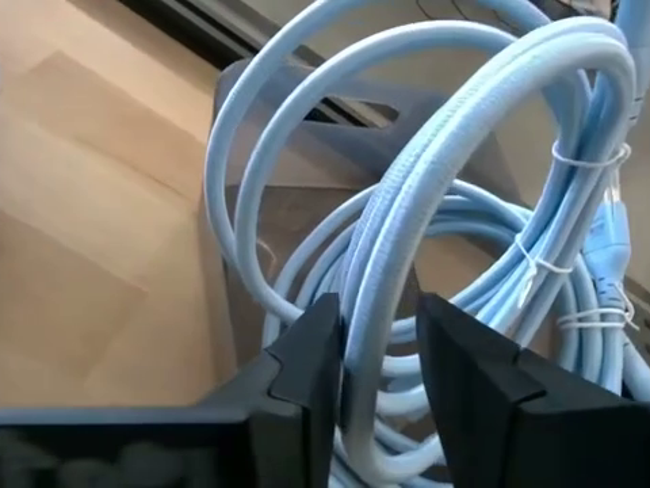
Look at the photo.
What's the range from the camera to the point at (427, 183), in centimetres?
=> 8.1 centimetres
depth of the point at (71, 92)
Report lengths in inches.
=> 9.1 inches
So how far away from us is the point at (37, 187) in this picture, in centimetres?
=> 20.6 centimetres
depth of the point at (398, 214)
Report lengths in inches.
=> 3.3 inches
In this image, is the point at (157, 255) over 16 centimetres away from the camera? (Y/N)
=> Y
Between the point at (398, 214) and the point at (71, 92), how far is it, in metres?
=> 0.219 metres
